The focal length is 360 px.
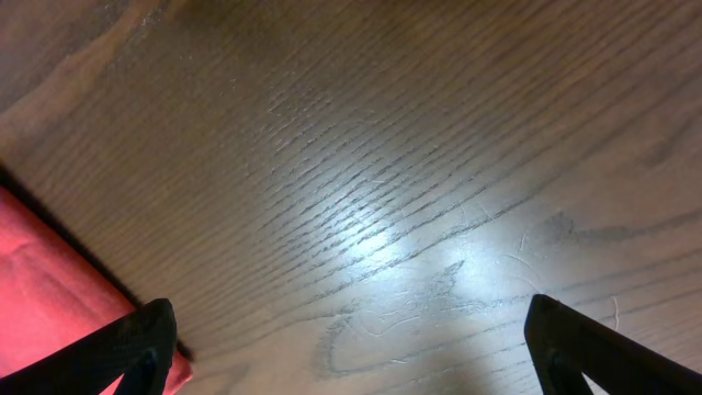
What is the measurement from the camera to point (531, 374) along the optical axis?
0.750 feet

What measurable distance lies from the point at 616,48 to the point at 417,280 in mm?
143

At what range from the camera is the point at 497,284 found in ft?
0.657

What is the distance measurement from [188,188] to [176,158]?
17 millimetres

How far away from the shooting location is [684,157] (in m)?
0.163

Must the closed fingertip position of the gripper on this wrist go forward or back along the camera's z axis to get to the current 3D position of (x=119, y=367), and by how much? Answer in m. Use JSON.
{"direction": "back", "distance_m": 0.022}

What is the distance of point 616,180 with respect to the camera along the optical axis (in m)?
0.170

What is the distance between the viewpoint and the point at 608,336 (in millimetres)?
69

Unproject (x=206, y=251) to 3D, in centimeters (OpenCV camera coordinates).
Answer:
(-8.1, 3.2, 20.4)

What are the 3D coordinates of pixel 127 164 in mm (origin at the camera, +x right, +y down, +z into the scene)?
(-114, -17, 184)

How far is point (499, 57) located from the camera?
0.495 feet

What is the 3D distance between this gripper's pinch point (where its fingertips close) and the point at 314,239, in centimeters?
10.3

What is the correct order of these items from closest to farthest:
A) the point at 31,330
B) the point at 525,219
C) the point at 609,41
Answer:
1. the point at 609,41
2. the point at 525,219
3. the point at 31,330

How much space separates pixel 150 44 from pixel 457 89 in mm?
139

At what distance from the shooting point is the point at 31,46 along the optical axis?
6.37 inches

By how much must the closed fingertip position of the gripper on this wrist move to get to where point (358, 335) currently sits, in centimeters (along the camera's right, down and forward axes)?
(0.7, 5.3, 12.9)

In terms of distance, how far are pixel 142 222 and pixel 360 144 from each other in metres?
0.131

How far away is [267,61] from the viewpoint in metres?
0.158

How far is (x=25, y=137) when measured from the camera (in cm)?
18.1

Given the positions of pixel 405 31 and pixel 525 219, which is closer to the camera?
pixel 405 31

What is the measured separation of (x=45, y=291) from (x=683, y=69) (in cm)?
35.1

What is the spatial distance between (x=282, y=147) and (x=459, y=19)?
96 millimetres

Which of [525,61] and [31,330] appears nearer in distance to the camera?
[525,61]

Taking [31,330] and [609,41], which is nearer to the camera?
[609,41]

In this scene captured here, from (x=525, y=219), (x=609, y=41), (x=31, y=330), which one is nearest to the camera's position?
(x=609, y=41)

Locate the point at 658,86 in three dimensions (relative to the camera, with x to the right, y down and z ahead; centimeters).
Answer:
(13.3, -4.7, 15.1)

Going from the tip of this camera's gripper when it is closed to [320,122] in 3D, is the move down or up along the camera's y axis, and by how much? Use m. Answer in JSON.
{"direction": "up", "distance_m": 0.070}
